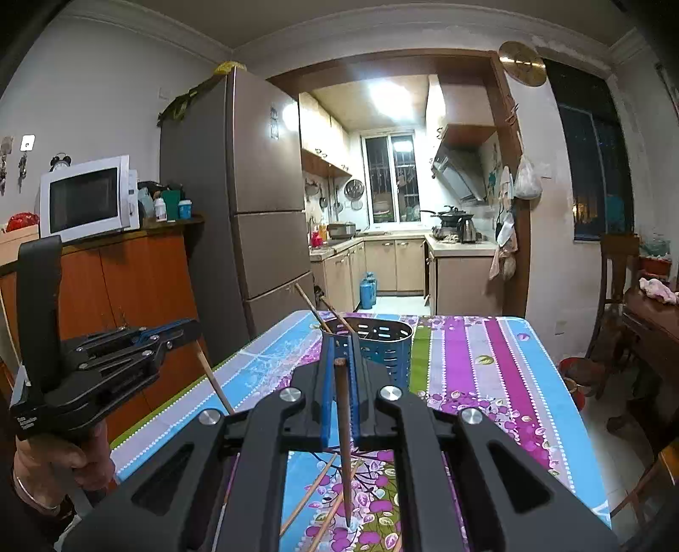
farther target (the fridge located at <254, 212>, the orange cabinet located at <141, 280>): fridge
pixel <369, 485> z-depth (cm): 25.6
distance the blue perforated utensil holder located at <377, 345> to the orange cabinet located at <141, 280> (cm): 87.5
